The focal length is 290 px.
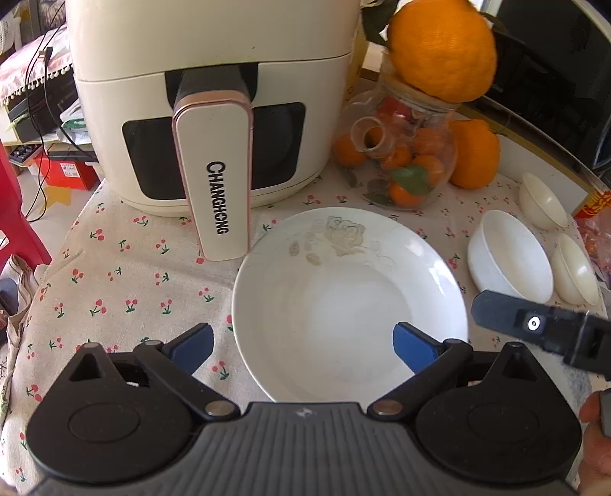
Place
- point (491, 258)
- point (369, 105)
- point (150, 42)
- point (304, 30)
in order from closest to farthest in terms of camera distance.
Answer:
point (150, 42) → point (304, 30) → point (491, 258) → point (369, 105)

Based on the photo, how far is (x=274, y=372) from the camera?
167 millimetres

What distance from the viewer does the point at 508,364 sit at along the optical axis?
0.072m

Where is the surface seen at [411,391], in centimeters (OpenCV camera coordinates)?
(2.9, 3.5, 6.6)

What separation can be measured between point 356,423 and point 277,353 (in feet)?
0.449

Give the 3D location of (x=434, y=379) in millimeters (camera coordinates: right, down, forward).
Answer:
(38, 35, 70)

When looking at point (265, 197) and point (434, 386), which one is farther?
point (265, 197)

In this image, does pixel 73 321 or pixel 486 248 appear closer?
pixel 73 321

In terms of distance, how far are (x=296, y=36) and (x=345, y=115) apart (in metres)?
0.132

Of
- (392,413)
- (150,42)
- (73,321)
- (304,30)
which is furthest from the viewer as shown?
(73,321)

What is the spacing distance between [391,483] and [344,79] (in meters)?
0.242

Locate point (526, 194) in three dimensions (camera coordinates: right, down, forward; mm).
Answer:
(341, -99, 326)

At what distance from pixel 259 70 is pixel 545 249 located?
17.54 inches

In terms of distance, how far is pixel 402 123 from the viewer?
8.88 inches

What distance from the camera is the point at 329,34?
0.140 meters

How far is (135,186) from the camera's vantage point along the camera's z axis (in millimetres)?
194

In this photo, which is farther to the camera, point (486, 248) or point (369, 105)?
point (369, 105)

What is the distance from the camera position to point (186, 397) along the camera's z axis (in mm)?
62

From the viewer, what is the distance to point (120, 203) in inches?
9.38

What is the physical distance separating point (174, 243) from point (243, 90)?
0.500 ft

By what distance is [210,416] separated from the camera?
56 mm

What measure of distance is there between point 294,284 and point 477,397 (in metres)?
0.172

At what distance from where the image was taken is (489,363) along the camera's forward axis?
0.079m
